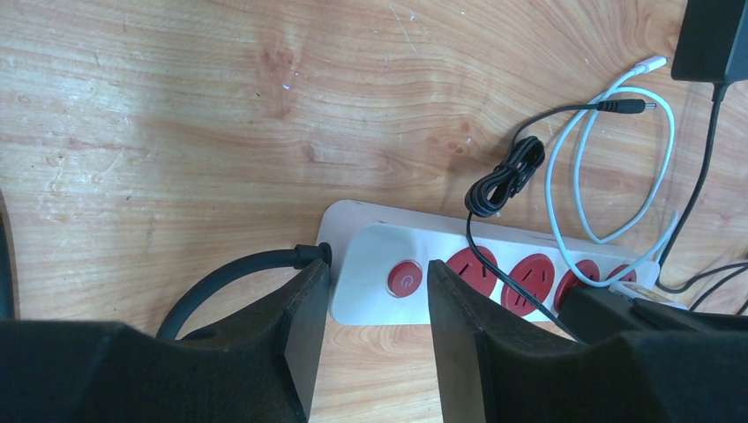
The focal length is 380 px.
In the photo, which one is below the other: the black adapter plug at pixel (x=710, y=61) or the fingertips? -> In the photo, the fingertips are below the black adapter plug at pixel (x=710, y=61).
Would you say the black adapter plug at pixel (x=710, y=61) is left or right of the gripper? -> Compared with the jaws, the black adapter plug at pixel (x=710, y=61) is off to the right.
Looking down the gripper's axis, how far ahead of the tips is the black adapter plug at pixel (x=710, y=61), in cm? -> Ignoring sideways offset, the black adapter plug at pixel (x=710, y=61) is ahead of the fingertips along the gripper's pointing direction by 13.7 cm.
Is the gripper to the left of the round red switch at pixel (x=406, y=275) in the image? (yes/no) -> yes
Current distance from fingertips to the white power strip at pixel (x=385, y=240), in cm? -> The straight-line distance between the gripper tips and the white power strip at pixel (x=385, y=240) is 1.0 cm.
